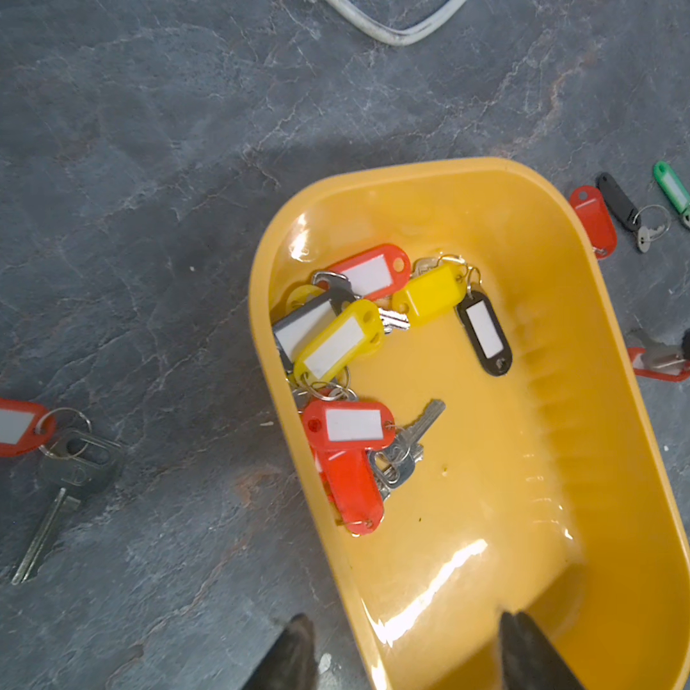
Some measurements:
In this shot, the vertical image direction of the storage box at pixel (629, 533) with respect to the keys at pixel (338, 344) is down.
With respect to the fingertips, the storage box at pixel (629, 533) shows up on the right side of the frame.
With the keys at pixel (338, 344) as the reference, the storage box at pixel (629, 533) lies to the right in the picture.
